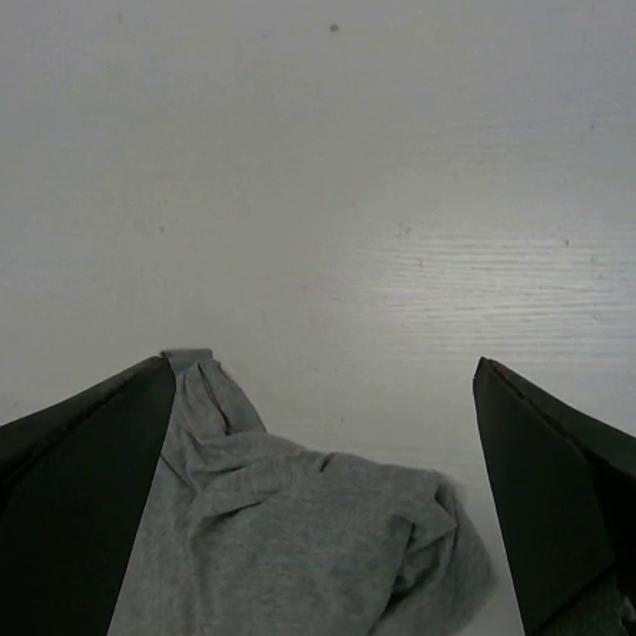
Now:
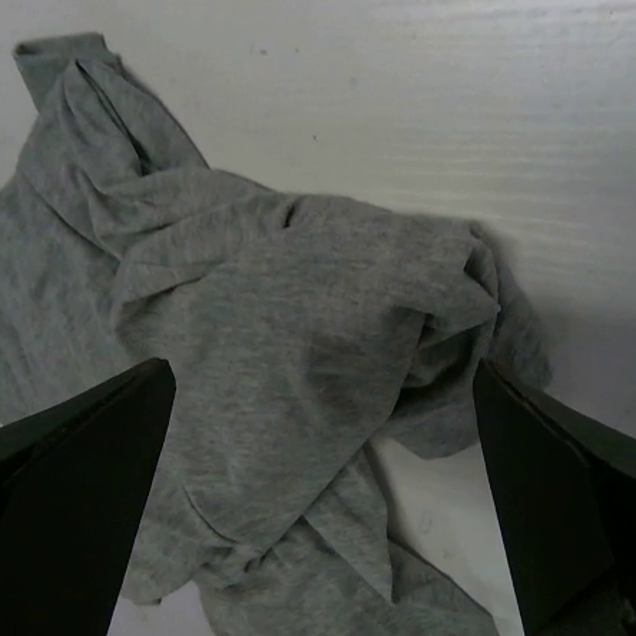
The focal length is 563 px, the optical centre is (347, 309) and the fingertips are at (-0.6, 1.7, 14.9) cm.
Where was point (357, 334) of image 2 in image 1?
[368, 535]
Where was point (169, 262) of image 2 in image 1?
[241, 490]
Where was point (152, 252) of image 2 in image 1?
[230, 484]
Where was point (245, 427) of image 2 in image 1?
[278, 618]
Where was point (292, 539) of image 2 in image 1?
out of view
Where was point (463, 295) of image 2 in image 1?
[435, 511]
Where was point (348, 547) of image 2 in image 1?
out of view
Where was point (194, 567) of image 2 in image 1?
out of view
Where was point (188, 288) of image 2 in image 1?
[251, 510]
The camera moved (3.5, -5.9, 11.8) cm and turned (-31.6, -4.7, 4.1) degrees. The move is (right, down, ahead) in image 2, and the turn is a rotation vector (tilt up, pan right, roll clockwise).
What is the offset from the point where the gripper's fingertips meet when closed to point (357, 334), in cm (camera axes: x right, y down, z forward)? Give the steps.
In image 1: (368, 535)
Lens distortion: small
Without the rotation = (368, 535) rotated by (31.6, 4.7, -4.1) degrees = (417, 209)
Disparity in y = 209 - 334 = -125 px
Pixels from centre = 209 - 309 = -100 px
Depth = (focal length × move down - pixels from centre × move ahead) / disparity = (563 × (-5.9) - (-100) × 11.8) / (-125) = (-3321.7 - (-1180)) / (-125) = -2141.7 / (-125) = 17.1 cm
Right of the camera = (x - centre x) × depth / focal length = (357 - 347) × 17.1 / 563 = 0.3 cm
Down from the camera = (y - centre y) × depth / focal length = (334 - 309) × 17.1 / 563 = 0.8 cm
Offset = (right, down, depth) - fingertips = (0.3, 0.8, 17.1) - (-0.6, 1.7, 14.9) = (0.9, -0.9, 2.2) cm
Would closing now pinch that exact spot? no
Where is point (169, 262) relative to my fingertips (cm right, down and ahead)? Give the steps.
In image 1: (241, 490)
Lens distortion: small
Without the rotation = (241, 490) rotated by (31.6, 4.7, -4.1) degrees = (293, 176)
Disparity in x = 293 - 169 = 124 px
Pixels from centre = 293 - 347 = -54 px
Depth = (focal length × move right - pixels from centre × move ahead) / disparity = (563 × 3.5 - (-54) × 11.8) / 124 = (1970.5 - (-637.2)) / 124 = 2607.7 / 124 = 21.0 cm
Right of the camera = (x - centre x) × depth / focal length = (169 - 347) × 21.0 / 563 = -6.6 cm
Down from the camera = (y - centre y) × depth / focal length = (262 - 309) × 21.0 / 563 = -1.8 cm
Offset = (right, down, depth) - fingertips = (-6.6, -1.8, 21.0) - (-0.6, 1.7, 14.9) = (-6.0, -3.5, 6.1) cm
Would closing now pinch that exact spot? no
